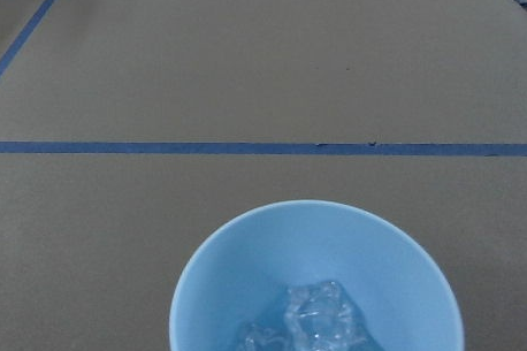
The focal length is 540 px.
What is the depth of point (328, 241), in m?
0.178
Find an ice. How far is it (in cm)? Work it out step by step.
Location: (321, 317)
Edge pixels: (284, 317), (361, 317)
Apparent size = 361 − 284 = 77 px
Actual size ≈ 2.6 cm
Depth = focal length × actual size ÷ apparent size = 540 × 2.6 ÷ 77 = 18.2 cm
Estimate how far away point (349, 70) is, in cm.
37.3
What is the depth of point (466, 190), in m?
0.283
